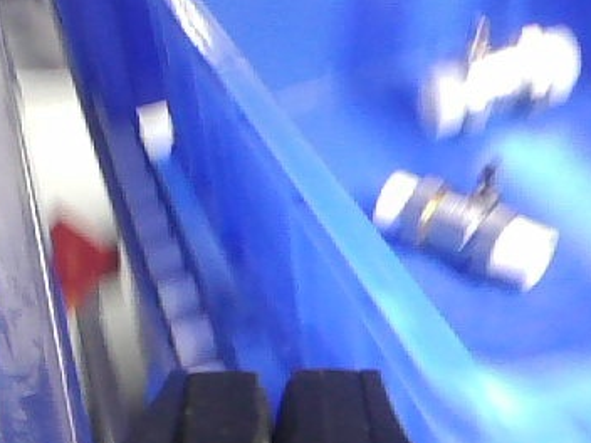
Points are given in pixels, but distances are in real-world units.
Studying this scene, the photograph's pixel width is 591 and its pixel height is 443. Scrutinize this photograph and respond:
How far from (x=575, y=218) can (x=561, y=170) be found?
46 millimetres

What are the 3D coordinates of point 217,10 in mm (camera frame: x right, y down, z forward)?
(-53, -142, 555)

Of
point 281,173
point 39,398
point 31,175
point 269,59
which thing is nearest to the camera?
point 281,173

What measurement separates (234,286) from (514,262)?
0.156 metres

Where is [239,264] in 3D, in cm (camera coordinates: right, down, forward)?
(-3.1, 2.4, 45.9)

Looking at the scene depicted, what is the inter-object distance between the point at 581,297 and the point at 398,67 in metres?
0.245

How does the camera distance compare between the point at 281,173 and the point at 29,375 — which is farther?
the point at 29,375

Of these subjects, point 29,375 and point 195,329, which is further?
point 195,329

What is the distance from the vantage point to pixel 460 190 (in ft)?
1.669

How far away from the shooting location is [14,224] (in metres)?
0.484

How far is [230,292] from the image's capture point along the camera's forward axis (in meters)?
0.482

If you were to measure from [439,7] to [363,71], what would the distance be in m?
0.073

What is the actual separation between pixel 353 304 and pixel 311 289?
58mm

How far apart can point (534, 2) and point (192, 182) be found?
0.300 metres

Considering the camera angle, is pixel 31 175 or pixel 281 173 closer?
pixel 281 173

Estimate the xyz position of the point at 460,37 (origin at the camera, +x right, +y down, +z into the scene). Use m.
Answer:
(0.127, -0.141, 0.641)

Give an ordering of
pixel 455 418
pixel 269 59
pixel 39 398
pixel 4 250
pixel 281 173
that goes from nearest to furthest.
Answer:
pixel 455 418 < pixel 281 173 < pixel 39 398 < pixel 4 250 < pixel 269 59

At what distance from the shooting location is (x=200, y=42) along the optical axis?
1.225ft

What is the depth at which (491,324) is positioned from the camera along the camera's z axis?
447mm

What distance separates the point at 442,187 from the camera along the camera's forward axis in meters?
0.488

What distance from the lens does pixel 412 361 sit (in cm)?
21.6

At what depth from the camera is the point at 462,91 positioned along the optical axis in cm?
54.9

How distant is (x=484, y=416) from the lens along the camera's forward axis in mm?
197
